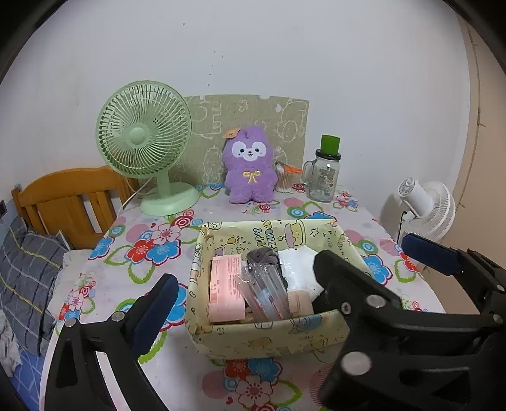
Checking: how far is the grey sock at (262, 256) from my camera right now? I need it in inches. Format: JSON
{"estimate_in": 9.1}
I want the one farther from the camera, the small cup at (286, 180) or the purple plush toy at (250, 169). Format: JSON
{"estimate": "small cup"}
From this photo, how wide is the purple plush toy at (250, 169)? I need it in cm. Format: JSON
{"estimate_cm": 12.6}
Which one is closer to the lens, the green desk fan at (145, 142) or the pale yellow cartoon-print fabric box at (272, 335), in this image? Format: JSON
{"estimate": "pale yellow cartoon-print fabric box"}
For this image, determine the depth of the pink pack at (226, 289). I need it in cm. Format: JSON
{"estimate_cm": 20.8}
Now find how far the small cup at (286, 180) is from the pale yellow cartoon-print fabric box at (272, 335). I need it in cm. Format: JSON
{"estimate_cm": 47.1}
